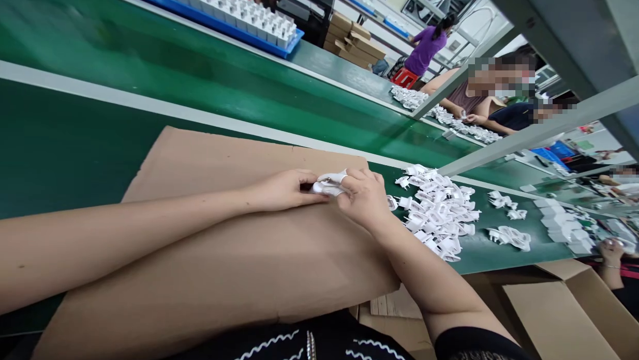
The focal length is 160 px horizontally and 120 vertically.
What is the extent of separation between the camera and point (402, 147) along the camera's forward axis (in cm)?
53.5

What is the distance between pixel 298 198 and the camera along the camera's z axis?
254 millimetres

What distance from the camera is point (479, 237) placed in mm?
370

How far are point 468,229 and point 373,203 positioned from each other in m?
0.37

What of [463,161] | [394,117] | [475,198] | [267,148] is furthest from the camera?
[394,117]

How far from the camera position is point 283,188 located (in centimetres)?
24.1

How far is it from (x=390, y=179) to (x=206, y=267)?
15.93 inches

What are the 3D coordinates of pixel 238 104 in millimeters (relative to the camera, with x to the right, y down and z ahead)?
(-187, -239, 445)

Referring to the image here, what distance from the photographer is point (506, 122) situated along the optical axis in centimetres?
127.0

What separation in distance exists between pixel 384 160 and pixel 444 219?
0.818ft

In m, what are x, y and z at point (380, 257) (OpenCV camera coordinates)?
(0.109, 0.184, 0.266)

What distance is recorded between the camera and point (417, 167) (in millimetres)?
446

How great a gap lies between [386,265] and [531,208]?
1018 millimetres

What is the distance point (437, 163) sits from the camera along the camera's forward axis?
548mm

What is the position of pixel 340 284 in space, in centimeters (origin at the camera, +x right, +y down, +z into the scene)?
(3.1, 20.4, 22.9)

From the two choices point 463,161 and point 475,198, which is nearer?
point 463,161

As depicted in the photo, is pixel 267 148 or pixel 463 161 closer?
pixel 267 148

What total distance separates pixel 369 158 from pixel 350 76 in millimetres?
617

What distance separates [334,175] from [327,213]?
0.346 ft

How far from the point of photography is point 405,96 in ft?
2.47

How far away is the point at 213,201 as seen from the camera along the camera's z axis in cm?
20.8

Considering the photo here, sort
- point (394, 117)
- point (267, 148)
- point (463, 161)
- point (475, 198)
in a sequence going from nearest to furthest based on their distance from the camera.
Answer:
point (267, 148), point (463, 161), point (475, 198), point (394, 117)
